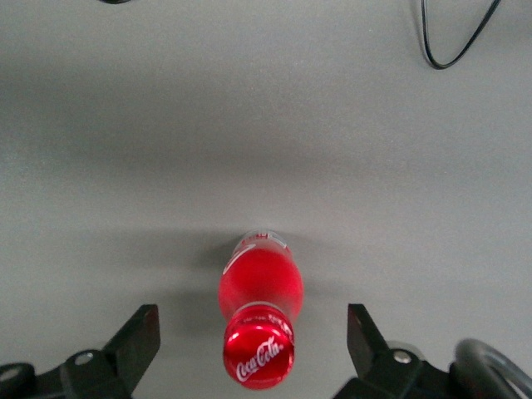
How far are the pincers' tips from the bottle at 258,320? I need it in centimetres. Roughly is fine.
4

